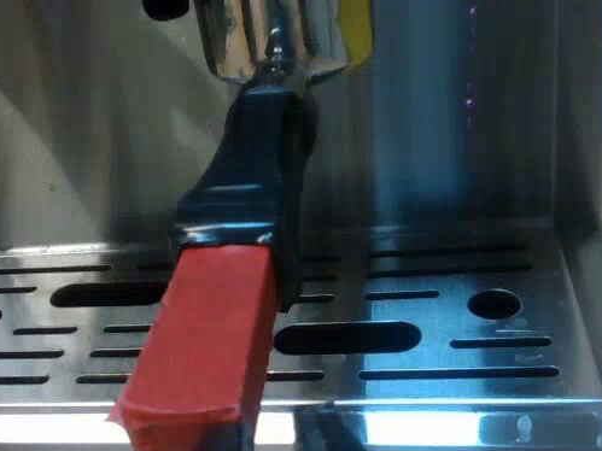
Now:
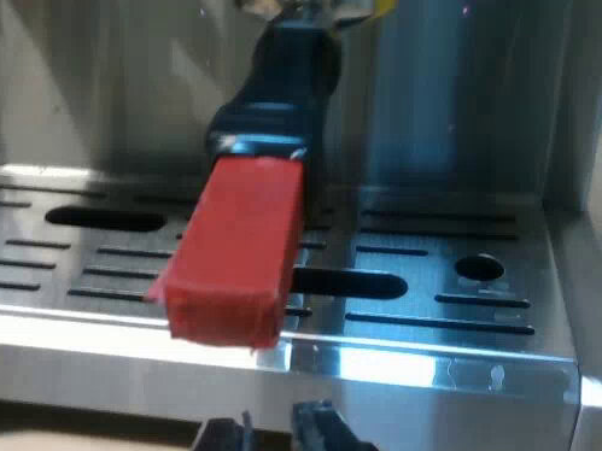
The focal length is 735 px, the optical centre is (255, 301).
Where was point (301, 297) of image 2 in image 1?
[311, 358]
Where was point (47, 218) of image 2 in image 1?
[52, 302]
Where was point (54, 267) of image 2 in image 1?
[62, 353]
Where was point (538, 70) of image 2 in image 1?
[531, 91]
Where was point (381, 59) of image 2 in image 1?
[367, 101]
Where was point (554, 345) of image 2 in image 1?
[581, 385]
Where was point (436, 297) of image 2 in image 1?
[451, 343]
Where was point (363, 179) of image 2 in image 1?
[368, 219]
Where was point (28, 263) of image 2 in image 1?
[36, 353]
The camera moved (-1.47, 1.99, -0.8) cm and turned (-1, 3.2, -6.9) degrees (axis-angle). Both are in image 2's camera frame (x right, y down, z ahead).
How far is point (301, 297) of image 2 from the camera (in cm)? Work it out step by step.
Match in image 1: (311, 358)
Lens distortion: small
Without the rotation = (311, 358) rotated by (1, -3.2, 6.9) degrees = (263, 349)
Disparity in y = 349 - 297 = 52 px
Pixels from centre = 349 - 301 = 48 px
Depth = (focal length * move down - pixels from centre * move ahead) / disparity = (735 * 1.99 - 48 * (-0.8)) / 52 = (1462.65 - (-38.4)) / 52 = 1501.05 / 52 = 28.9 cm
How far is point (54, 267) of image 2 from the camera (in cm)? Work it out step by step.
Match in image 1: (62, 353)
Lens distortion: small
Without the rotation = (62, 353) rotated by (1, -3.2, 6.9) degrees = (14, 314)
Disparity in y = 314 - 267 = 47 px
Pixels from centre = 314 - 301 = 13 px
Depth = (focal length * move down - pixels from centre * move ahead) / disparity = (735 * 1.99 - 13 * (-0.8)) / 47 = (1462.65 - (-10.4)) / 47 = 1473.05 / 47 = 31.3 cm
